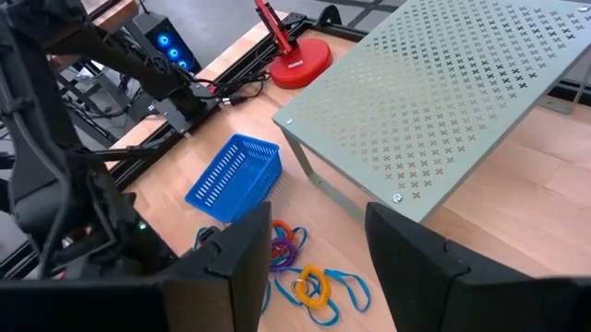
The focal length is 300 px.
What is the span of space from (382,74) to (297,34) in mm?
467

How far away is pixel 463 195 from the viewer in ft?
1.334

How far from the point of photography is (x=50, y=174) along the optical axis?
274 millimetres

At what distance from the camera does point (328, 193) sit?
1.585 ft

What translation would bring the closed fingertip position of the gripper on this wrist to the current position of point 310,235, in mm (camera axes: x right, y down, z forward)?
(15, 89, 343)

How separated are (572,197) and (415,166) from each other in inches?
9.17

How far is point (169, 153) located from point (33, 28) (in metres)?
0.396

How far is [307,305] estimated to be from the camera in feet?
1.292

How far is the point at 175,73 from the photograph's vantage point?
0.630 m

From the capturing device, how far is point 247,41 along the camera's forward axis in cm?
85.7

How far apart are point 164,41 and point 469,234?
8.390 ft

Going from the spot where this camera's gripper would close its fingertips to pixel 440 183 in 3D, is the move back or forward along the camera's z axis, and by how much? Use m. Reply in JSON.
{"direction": "forward", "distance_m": 0.162}

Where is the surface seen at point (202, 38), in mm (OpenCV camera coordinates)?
(-918, -1267, 3011)

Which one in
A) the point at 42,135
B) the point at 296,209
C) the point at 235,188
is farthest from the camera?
the point at 235,188

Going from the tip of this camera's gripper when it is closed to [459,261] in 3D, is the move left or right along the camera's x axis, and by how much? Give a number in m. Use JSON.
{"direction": "right", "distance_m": 0.024}

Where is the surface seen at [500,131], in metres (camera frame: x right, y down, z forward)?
(0.193, -0.031, 0.280)

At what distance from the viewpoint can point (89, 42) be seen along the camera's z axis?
0.400 meters

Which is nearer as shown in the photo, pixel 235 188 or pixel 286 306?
pixel 286 306

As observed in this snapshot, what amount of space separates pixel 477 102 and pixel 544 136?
0.631ft

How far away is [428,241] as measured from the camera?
0.238 feet

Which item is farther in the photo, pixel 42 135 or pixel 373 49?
pixel 373 49

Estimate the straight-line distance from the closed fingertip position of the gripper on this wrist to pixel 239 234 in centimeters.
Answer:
3.9

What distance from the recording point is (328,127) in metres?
0.356

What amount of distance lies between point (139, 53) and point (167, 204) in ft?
0.943

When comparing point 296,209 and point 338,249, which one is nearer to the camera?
point 338,249

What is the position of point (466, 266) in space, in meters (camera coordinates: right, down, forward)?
(0.035, 0.021, 0.060)

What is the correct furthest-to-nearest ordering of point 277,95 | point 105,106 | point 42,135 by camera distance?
1. point 105,106
2. point 277,95
3. point 42,135
